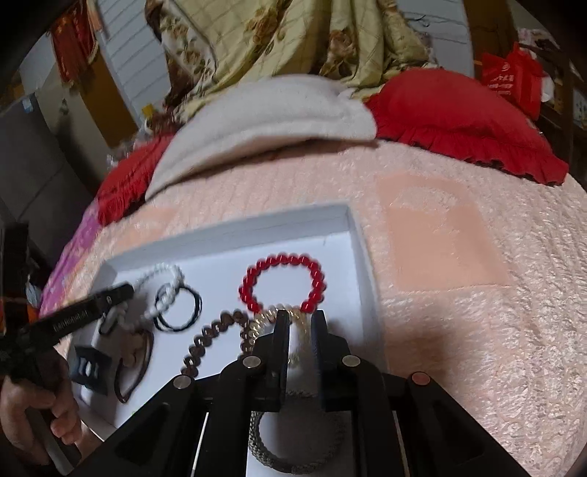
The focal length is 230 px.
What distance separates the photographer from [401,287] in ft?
0.481

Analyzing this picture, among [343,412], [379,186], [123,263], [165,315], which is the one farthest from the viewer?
[123,263]

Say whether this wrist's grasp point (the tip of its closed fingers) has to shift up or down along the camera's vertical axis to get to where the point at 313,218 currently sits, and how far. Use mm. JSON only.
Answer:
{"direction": "up", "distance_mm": 72}

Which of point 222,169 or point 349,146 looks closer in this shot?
point 349,146

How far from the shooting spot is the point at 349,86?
24.28 inches

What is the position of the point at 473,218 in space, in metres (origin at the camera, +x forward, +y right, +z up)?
(0.160, 0.165, 0.039)

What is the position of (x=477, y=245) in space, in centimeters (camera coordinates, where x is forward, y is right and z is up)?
(14.3, 15.1, 1.3)

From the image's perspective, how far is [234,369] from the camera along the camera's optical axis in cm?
7.2

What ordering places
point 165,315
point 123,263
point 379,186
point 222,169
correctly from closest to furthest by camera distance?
point 165,315
point 379,186
point 123,263
point 222,169

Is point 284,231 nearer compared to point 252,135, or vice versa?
point 284,231

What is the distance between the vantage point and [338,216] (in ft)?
0.597

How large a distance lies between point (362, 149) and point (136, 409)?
0.383 metres

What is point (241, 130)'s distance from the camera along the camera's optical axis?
28.3 centimetres

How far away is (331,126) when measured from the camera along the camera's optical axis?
24.9cm

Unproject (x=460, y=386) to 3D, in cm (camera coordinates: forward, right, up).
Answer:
(9.3, 9.9, -7.6)

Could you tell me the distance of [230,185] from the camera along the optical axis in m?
0.306

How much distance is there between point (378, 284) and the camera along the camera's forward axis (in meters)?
0.154

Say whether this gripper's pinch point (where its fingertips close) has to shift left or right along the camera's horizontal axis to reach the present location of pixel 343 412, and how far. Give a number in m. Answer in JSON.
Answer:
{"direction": "right", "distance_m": 0.027}

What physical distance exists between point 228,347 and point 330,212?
0.132 meters

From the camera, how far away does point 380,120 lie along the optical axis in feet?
0.962

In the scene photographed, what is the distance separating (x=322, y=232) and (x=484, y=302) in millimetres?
146

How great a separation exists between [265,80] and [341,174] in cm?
27.0

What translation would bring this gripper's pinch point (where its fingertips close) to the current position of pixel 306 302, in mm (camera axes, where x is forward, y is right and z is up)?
(27, 7, 8)

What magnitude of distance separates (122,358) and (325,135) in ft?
1.132

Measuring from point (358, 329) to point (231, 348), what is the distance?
92 mm

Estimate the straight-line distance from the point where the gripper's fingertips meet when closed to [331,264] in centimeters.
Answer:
6.3
